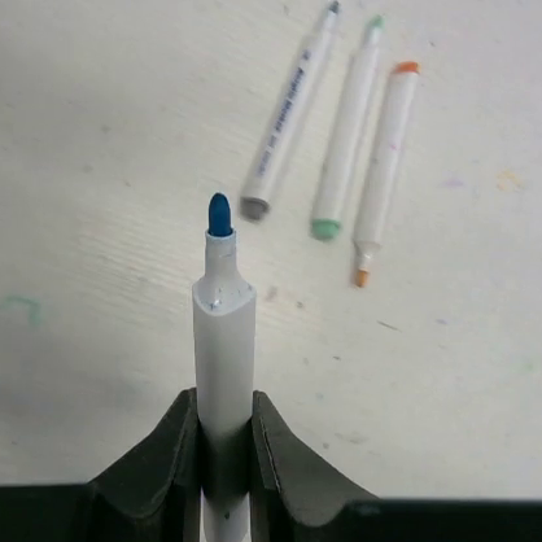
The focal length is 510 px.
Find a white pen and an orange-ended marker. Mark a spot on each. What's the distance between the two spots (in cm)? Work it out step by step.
White pen: pixel (275, 149), depth: about 22.8 cm
Orange-ended marker: pixel (402, 84), depth: about 25.1 cm
Difference in the image plane: about 7.7 cm
Depth difference = 25.1 - 22.8 = 2.3 cm
Straight-line distance = sqrt(difference in the image plane^2 + depth difference^2) = sqrt(7.7^2 + 2.3^2) = 8.0 cm
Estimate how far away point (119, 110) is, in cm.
21.4
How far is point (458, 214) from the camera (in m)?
0.26
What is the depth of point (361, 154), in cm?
24.6
